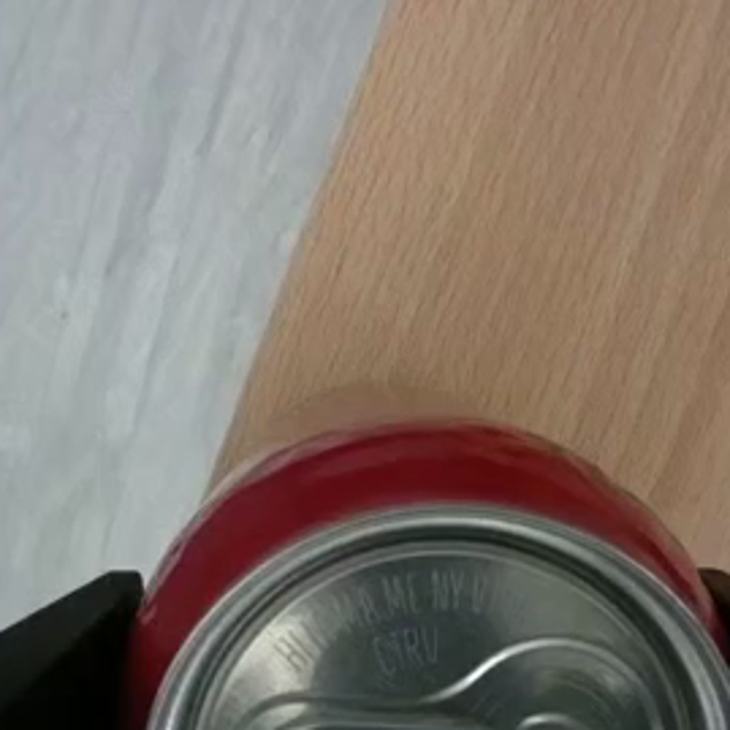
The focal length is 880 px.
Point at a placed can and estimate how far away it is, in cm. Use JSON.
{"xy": [432, 687], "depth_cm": 7.8}
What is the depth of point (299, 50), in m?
0.328
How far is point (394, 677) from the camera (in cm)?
7.8
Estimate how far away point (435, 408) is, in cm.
19.8
